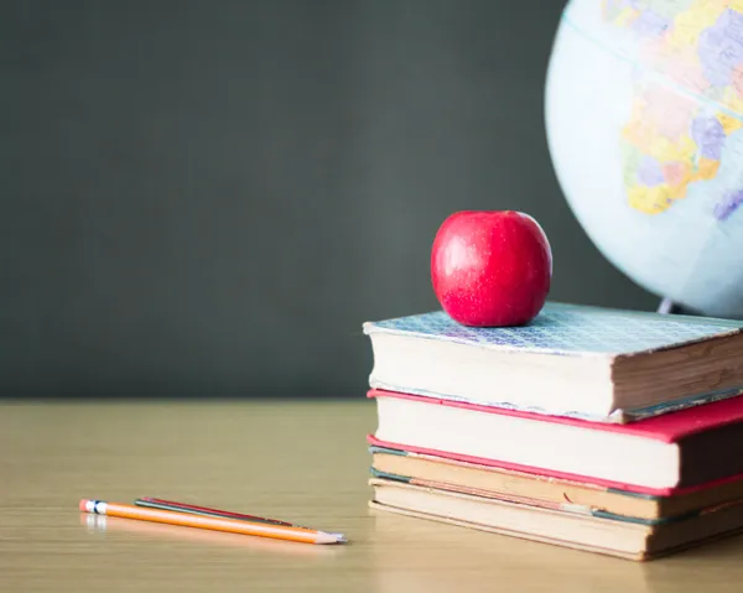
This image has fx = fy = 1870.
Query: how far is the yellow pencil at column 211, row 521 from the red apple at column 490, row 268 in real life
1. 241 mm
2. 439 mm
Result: 1. 241 mm
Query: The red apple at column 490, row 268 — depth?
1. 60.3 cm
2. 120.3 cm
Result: 2. 120.3 cm
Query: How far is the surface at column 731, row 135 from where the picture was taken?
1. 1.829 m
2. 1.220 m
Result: 2. 1.220 m
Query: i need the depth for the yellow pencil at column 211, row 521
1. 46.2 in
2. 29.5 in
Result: 1. 46.2 in
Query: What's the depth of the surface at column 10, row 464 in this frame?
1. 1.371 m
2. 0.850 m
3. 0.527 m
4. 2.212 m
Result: 1. 1.371 m
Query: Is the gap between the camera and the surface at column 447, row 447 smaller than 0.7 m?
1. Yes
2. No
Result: 2. No
